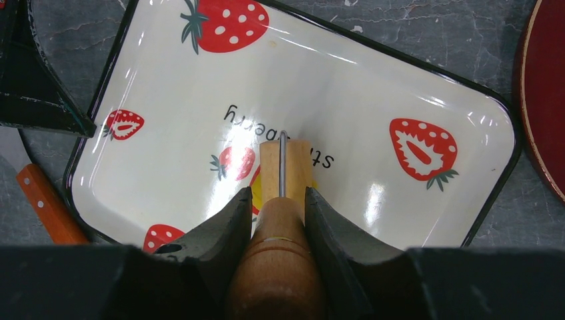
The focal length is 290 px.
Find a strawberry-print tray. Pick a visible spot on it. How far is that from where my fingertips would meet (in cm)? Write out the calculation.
Where the fingertips would meet: pixel (278, 194), depth ≈ 14.9 cm
Strawberry-print tray: pixel (232, 70), depth ≈ 26.3 cm
Ahead = object depth − fingertip depth = 26.3 − 14.9 = 11.4 cm
Right of the fingertips ≈ -4.4 cm
Down from the fingertips ≈ -10.0 cm
Straight-line distance = √(ahead² + right² + down²) = √(11.4² + (-4.4)² + (-10.0)²) = 15.8 cm
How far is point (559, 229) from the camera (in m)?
0.228
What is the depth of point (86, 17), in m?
0.290
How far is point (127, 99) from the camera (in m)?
0.283
